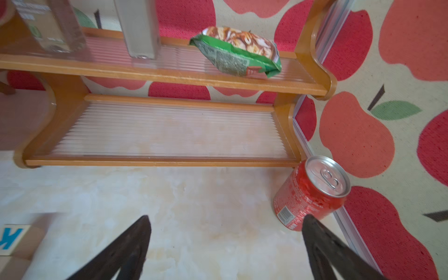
> Working up from the photo's lower edge, would the green snack packet located at <237, 56> be met later than the red soda can located at <307, 193>?
Yes.
> Zoomed in at the bottom of this image and scrolling up, which of the red soda can located at <307, 193> or the green snack packet located at <237, 56> comes into view first?
The red soda can.
> Is the red soda can located at <307, 193> most distant from the left or right edge of the photo?
Left.
> If each half of the frame held a separate inventory, which half's inventory, left or right, would be missing the red soda can located at <307, 193>?
Left.
